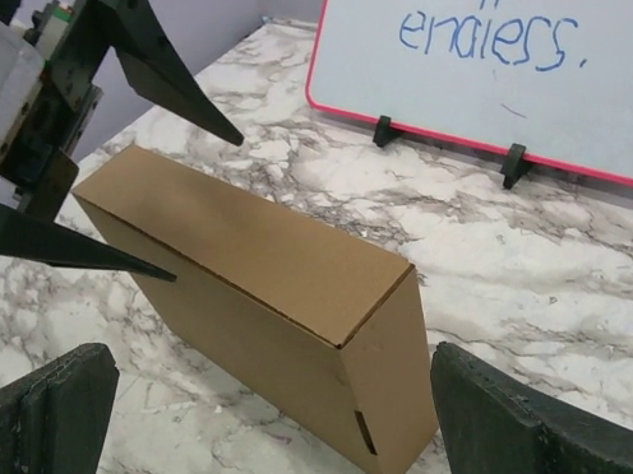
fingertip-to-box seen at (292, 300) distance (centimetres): 12.8
